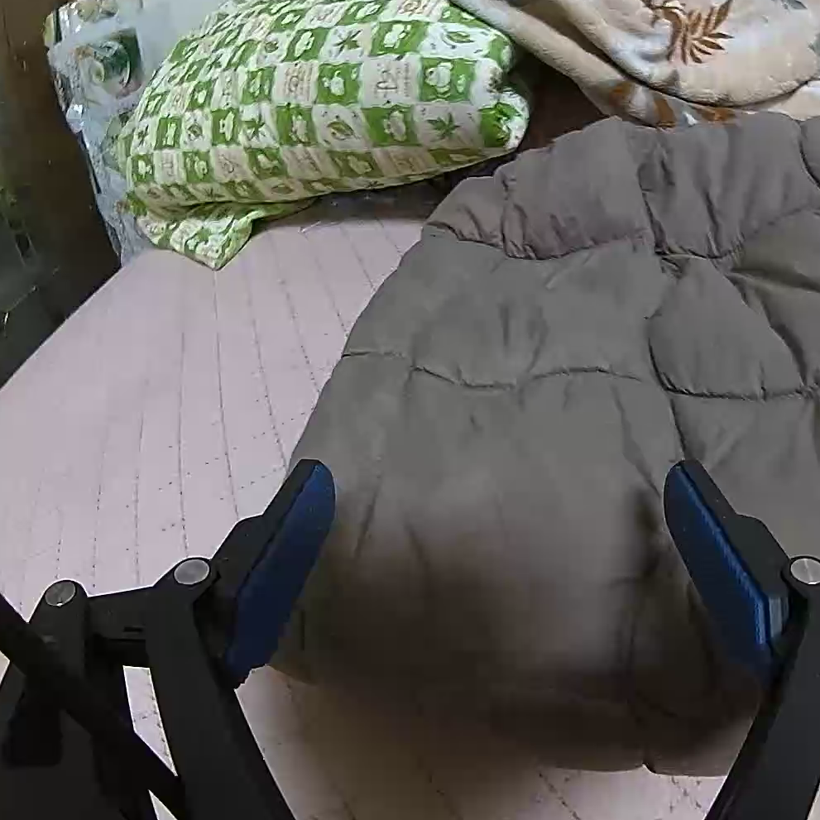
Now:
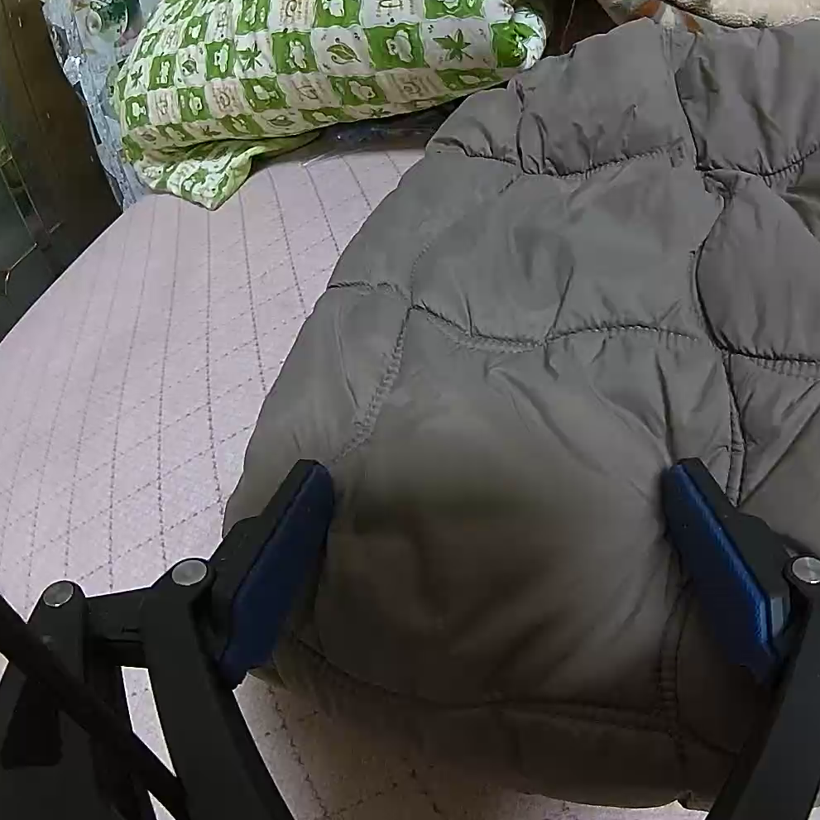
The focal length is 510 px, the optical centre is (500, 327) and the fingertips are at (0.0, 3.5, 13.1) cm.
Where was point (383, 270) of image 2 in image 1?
[388, 340]
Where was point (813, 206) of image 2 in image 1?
[750, 282]
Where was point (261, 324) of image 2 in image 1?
[272, 382]
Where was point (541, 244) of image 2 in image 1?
[520, 312]
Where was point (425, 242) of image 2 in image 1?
[423, 315]
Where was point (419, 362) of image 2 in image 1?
[419, 411]
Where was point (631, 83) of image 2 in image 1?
[601, 175]
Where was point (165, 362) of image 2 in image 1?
[181, 413]
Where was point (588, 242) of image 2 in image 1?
[559, 309]
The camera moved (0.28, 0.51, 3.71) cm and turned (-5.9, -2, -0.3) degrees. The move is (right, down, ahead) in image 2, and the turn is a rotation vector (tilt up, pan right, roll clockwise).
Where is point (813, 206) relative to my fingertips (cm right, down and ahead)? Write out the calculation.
Match in image 1: (750, 282)
Lens distortion: too large to triangulate
Estimated depth ≈ 13.9 cm
Right of the camera ≈ 10.1 cm
Down from the camera ≈ -3.9 cm
From the fingertips = (right, down, depth) - fingertips = (10.1, -3.9, 13.9) - (0.0, 3.5, 13.1) = (10.1, -7.4, 0.8) cm
Is that point where the fingertips would close? no
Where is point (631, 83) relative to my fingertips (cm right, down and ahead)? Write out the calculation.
Match in image 1: (601, 175)
Lens distortion: too large to triangulate
Estimated depth ≈ 19.3 cm
Right of the camera ≈ 5.5 cm
Down from the camera ≈ -10.3 cm
From the fingertips = (right, down, depth) - fingertips = (5.5, -10.3, 19.3) - (0.0, 3.5, 13.1) = (5.5, -13.8, 6.2) cm
Is that point where the fingertips would close? no
